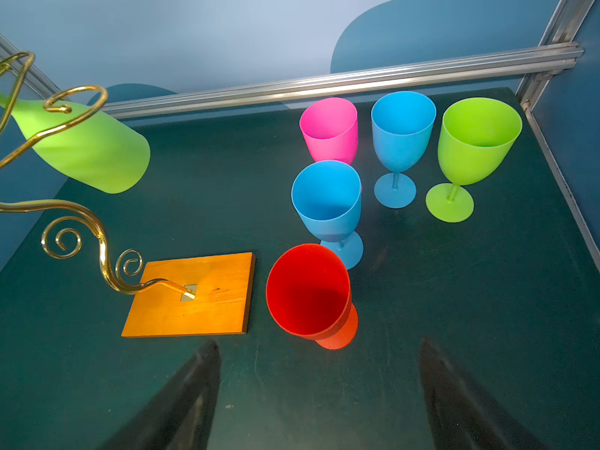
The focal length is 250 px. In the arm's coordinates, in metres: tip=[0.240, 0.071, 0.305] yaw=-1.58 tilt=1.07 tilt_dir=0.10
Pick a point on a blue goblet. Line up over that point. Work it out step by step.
Blue goblet: pixel (405, 111)
Going straight down, the gripper lands at: (356, 376)
Gap right in the image ≈ 0.111 m
Gap up in the image ≈ 0.306 m
Image right, in the arm's axes = (cos(yaw), sin(yaw)) = (cos(-1.58), sin(-1.58)) = (-0.009, -1.000)
Image up, in the arm's axes = (-sin(yaw), cos(yaw)) = (1.000, -0.009)
Move = gap right × image right + gap up × image up = 0.111 × (-0.009, -1.000) + 0.306 × (1.000, -0.009) = (0.305, -0.114) m
New position = tip + move = (0.240, 0.071) + (0.305, -0.114) = (0.545, -0.043) m
Length of the move = √(0.305² + (-0.114)²) = 0.326 m
Already lined up (within 0.02 m)? 0.326 ≥ 0.02, so no
